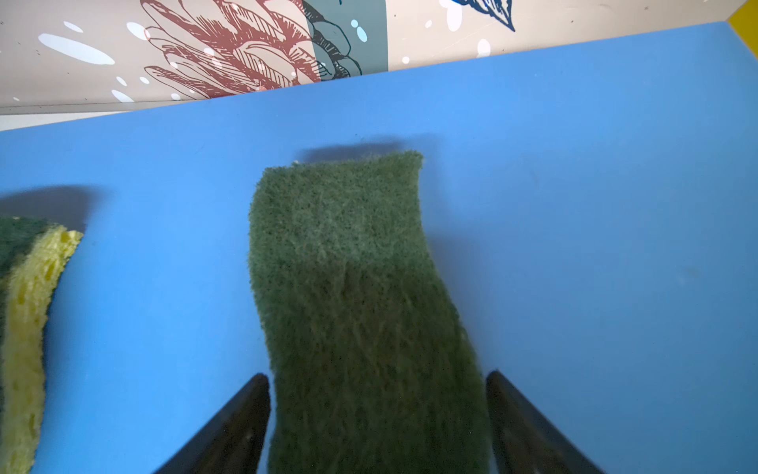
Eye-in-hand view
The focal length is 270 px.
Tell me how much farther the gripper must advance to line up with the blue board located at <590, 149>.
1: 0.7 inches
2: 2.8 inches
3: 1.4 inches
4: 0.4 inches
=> 2
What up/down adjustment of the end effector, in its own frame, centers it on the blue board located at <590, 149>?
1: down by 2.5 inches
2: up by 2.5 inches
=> 2
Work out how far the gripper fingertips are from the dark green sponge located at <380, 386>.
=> 0.4 inches
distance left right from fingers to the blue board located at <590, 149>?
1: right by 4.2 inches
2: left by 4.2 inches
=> 1
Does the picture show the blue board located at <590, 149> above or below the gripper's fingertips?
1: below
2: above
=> 2
